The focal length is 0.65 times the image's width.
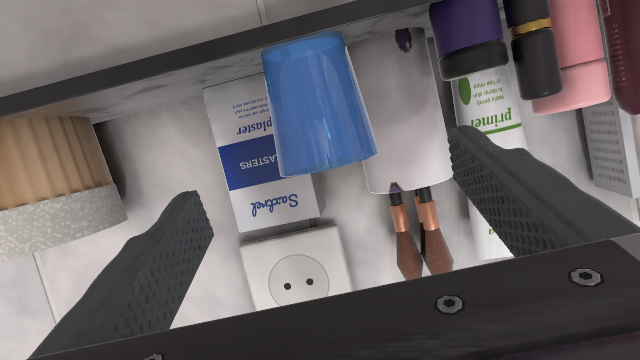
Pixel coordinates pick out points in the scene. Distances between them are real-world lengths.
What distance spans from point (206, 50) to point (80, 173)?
142 mm

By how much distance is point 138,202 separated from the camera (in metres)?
0.36

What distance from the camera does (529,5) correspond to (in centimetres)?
20.0

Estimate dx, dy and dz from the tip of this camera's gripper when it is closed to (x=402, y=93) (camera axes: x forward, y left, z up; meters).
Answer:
(0.080, -0.050, 0.057)

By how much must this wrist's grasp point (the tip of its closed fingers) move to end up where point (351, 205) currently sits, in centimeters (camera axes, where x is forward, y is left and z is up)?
(15.7, -2.4, -1.9)

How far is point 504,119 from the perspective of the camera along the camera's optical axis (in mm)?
281

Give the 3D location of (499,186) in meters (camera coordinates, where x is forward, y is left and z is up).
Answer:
(0.123, -0.053, -0.002)

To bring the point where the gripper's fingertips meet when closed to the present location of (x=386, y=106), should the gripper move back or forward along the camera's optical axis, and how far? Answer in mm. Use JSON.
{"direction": "forward", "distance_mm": 83}

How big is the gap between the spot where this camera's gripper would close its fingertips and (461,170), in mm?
58

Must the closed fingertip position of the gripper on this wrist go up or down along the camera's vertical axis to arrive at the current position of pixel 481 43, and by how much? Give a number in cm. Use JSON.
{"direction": "up", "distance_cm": 6.9}

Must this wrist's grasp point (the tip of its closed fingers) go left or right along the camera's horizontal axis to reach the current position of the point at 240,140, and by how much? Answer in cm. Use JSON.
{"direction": "left", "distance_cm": 6.0}

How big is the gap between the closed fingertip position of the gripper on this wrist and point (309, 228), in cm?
16.7

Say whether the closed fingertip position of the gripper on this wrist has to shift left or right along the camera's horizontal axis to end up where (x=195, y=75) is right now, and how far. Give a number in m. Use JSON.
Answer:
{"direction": "left", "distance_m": 0.078}

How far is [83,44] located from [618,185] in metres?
0.42

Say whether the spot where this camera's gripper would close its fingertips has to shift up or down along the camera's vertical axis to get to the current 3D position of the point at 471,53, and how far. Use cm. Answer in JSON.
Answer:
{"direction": "up", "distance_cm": 6.4}

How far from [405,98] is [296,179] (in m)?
0.10

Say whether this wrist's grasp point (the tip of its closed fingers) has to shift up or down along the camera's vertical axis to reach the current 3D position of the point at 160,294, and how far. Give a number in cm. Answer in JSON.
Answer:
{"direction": "down", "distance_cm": 3.5}

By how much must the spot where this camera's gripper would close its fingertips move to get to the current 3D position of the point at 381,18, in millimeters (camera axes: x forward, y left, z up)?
(38, -31, 88)

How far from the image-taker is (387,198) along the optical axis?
1.114 feet

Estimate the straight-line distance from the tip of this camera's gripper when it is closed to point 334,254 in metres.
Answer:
0.17
